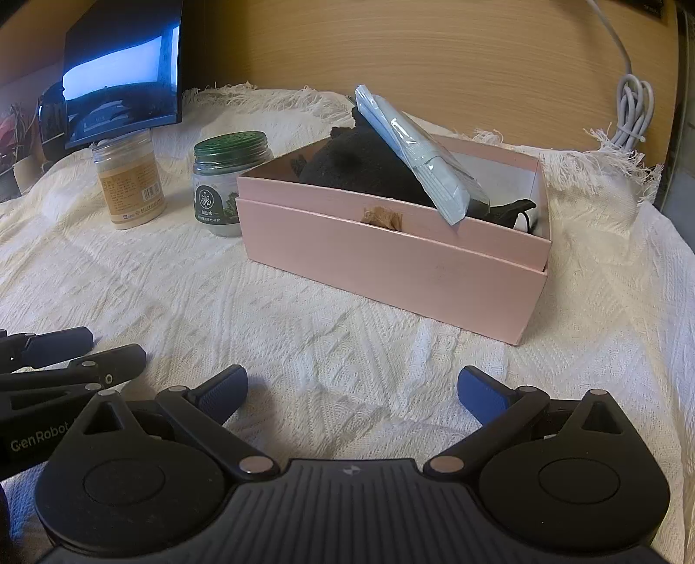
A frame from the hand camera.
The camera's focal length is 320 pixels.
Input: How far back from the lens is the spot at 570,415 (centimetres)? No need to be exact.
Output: 7 cm
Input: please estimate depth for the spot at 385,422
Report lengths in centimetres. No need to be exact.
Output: 13 cm
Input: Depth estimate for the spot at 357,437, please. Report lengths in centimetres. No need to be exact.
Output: 13 cm
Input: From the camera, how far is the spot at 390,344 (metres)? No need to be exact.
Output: 0.17 m
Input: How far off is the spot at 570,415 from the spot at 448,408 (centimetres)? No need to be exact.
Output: 7 cm
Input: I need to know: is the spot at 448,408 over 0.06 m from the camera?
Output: yes
